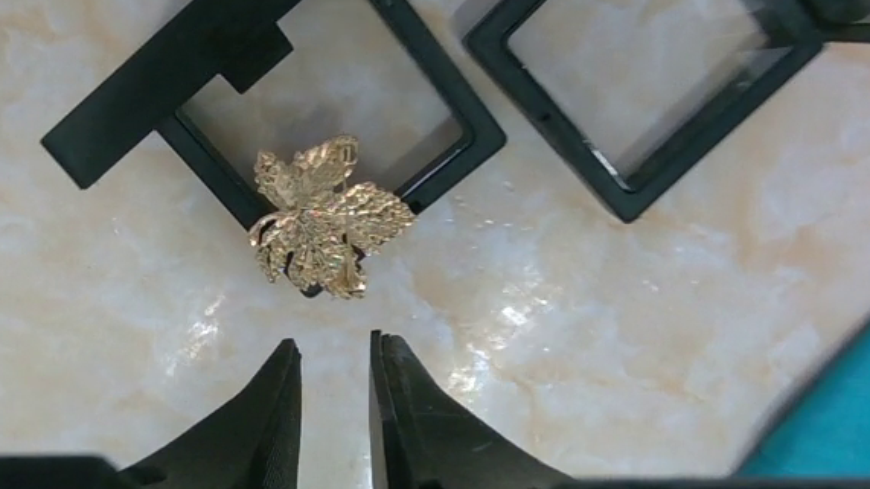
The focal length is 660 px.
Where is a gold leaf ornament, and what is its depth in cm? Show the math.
Location: (334, 221)
Edges: (326, 290), (340, 137)
Apparent span = √((340 - 326)² + (290 - 137)²) = 154 px
Physical span ≈ 4.0 cm
Distance from the camera = focal length × physical span / apparent span = 660 × 4.0 / 154 = 17.1 cm
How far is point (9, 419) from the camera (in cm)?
20.1
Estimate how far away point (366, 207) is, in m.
0.17
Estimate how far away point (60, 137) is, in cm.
10.1
